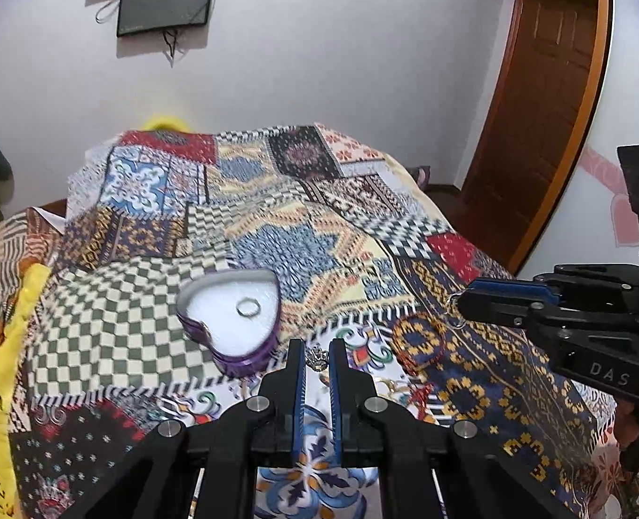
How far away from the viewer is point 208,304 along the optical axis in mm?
256

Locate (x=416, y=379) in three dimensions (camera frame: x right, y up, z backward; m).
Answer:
(0.075, -0.092, -0.202)

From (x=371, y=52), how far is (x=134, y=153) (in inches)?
53.03

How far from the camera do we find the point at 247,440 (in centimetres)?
6.4

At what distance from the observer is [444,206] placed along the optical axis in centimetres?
202.1

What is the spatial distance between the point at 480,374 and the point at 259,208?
36.0 centimetres

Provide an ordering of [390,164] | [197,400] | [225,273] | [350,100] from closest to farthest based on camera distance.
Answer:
[197,400], [225,273], [390,164], [350,100]

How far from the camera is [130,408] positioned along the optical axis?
177 millimetres

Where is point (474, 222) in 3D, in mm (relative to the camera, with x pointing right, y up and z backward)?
(1162, 289, -1954)

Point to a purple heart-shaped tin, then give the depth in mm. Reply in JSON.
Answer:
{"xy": [243, 363], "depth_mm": 213}

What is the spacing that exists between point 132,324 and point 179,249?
5.95 inches

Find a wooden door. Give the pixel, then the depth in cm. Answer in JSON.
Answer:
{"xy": [539, 137], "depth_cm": 133.5}

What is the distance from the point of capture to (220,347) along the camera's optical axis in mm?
222

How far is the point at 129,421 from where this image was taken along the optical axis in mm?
167

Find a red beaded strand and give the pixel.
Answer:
[421, 396]

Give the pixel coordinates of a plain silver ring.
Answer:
[248,307]

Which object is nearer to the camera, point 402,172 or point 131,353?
point 131,353

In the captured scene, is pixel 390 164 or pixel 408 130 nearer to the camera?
pixel 390 164

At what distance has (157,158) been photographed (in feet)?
1.622

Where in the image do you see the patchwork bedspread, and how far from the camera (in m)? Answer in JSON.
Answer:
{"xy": [270, 235], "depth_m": 0.366}

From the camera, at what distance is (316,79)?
1.261 metres

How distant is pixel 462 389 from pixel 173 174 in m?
0.566
